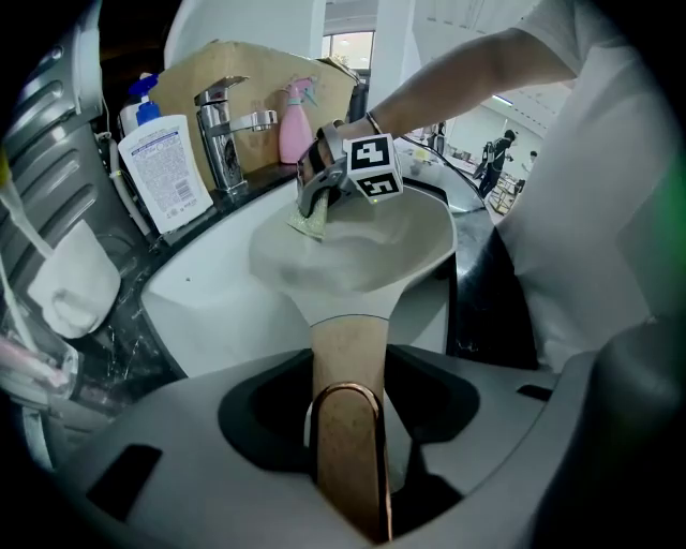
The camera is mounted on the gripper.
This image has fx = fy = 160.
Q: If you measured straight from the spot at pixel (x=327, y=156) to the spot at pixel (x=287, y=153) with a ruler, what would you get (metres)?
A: 0.192
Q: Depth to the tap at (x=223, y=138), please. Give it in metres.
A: 0.179
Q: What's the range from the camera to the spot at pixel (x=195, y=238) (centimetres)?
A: 17.4
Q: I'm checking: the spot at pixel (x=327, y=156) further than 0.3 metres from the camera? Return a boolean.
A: false
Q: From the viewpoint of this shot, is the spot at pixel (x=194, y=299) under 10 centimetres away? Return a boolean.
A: false
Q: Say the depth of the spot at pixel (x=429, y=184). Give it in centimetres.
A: 30.5
